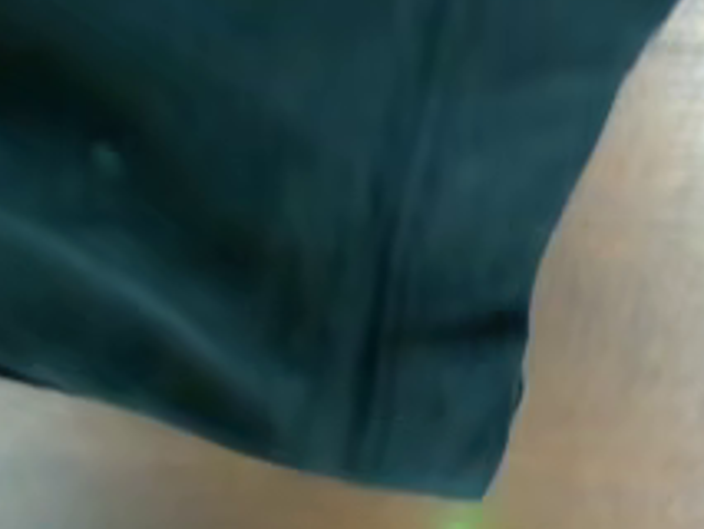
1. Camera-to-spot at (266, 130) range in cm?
13.8 centimeters
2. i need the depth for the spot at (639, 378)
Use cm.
17.8 centimeters
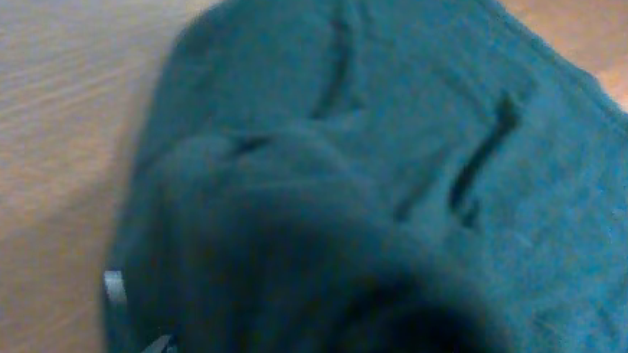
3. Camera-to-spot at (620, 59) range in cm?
41.4 centimeters
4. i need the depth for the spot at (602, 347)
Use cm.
23.3 centimeters
